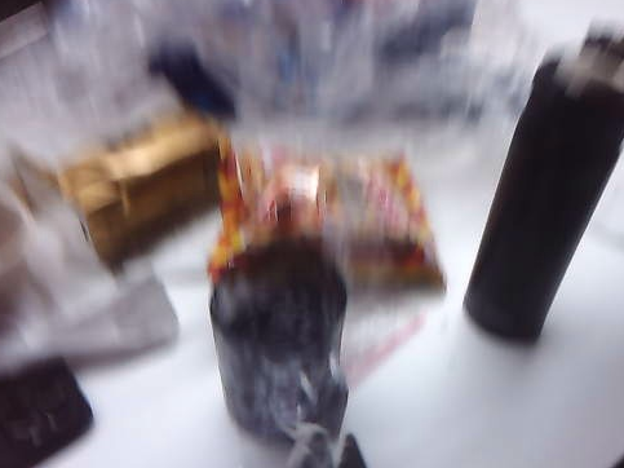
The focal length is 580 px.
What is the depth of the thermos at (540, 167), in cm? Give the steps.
Real span ≈ 6.3 cm
Edge pixels: (508, 151), (600, 197)
Span in the image = √((600 − 508)² + (197 − 151)²) = 103 px
Distance = focal length × real span / span in the image = 580 × 6.3 / 103 = 35.5 cm
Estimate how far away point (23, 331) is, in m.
0.383
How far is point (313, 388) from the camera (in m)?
0.306
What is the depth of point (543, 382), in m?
0.423
